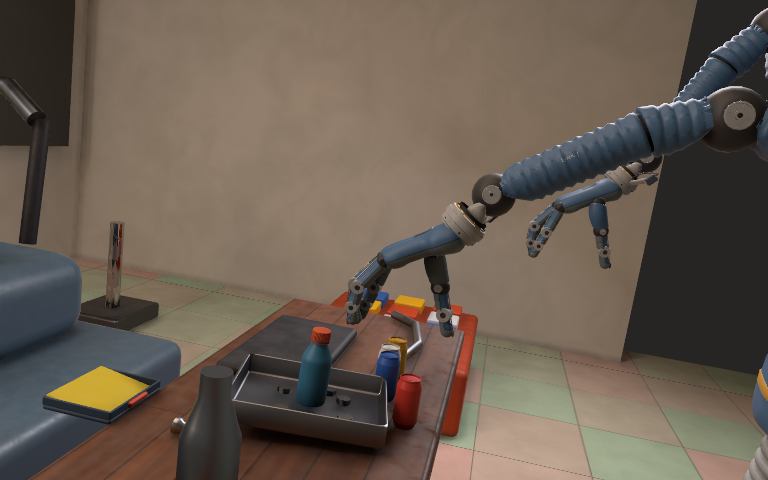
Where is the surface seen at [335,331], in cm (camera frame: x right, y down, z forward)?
(-11.5, 21.6, 144.1)

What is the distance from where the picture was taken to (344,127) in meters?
4.288

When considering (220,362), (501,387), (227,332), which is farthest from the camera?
(227,332)

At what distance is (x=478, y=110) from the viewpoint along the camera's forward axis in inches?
160.95

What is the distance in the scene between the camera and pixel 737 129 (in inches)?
38.56

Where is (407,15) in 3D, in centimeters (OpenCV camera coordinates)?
(15.8, -150.9, 409.4)

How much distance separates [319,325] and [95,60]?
4041 mm

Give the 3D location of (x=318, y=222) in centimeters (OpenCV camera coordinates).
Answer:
(-47.6, -12.7, 442.4)

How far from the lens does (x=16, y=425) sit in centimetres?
160.0

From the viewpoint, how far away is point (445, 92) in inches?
162.00

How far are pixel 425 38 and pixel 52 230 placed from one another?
3091mm

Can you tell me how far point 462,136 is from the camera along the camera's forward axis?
13.560 feet

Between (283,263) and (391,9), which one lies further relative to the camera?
(283,263)

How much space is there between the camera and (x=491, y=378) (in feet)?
11.570

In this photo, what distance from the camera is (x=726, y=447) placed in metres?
3.041

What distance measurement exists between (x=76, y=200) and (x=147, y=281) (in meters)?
0.950

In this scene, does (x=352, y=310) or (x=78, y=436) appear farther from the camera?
(x=78, y=436)

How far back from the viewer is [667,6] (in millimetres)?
3773

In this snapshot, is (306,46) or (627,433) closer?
(627,433)

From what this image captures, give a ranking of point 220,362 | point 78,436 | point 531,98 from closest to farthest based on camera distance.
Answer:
point 220,362
point 78,436
point 531,98

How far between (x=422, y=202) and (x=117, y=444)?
11.390 ft

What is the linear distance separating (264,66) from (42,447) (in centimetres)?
324.7

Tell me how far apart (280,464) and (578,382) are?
3.103m
